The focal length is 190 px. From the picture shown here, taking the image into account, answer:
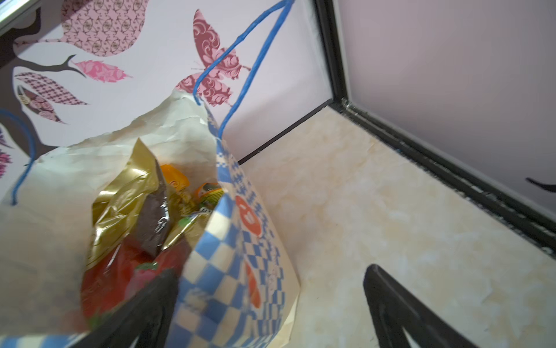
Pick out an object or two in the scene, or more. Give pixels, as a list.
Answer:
- paper bag (229,271)

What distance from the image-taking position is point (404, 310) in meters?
0.068

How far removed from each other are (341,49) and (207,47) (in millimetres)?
298

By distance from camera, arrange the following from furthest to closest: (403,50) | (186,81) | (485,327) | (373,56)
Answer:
(186,81)
(373,56)
(403,50)
(485,327)

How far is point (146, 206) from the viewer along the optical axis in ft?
0.660

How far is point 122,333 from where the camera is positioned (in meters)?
0.062

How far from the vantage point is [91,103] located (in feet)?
1.277

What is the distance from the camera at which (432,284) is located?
0.729ft

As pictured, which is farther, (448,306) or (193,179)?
(193,179)

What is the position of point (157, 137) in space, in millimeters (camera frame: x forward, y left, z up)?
(277, 159, 37)

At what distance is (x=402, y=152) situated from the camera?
350mm

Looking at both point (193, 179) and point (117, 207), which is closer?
point (117, 207)

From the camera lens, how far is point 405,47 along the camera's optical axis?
0.303 metres

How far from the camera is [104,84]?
38.0 centimetres

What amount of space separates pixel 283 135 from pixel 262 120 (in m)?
0.068

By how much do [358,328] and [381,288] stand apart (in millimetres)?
203

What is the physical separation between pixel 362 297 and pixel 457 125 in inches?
10.80

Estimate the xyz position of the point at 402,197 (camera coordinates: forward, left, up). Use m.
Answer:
(0.292, -0.200, -0.045)
